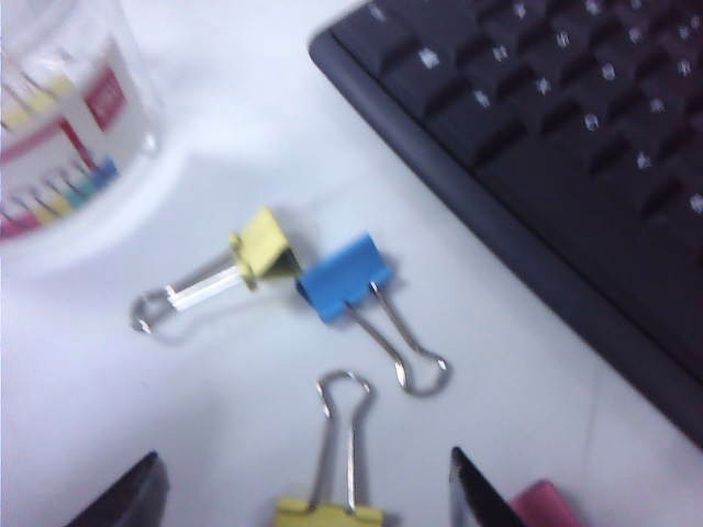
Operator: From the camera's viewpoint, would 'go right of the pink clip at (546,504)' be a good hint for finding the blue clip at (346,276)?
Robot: no
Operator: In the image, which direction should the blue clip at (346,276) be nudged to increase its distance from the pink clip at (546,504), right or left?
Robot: left
